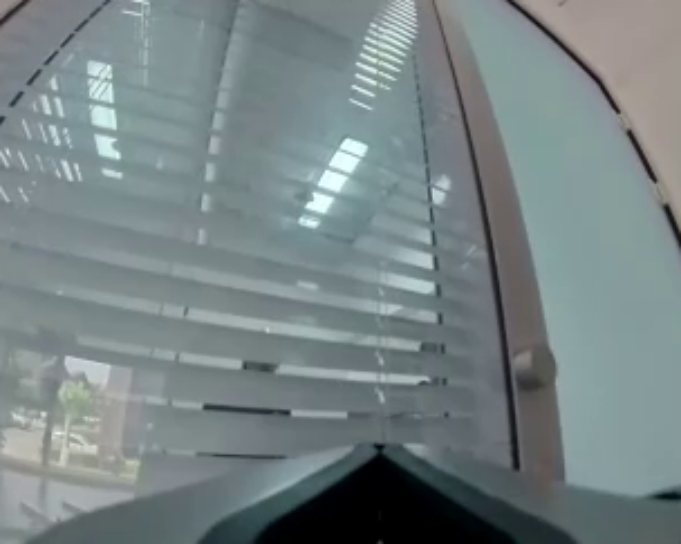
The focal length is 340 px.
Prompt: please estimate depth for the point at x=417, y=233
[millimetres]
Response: 242

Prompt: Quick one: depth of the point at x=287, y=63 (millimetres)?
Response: 263

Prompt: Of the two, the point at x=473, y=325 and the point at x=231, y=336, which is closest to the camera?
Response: point at x=231, y=336

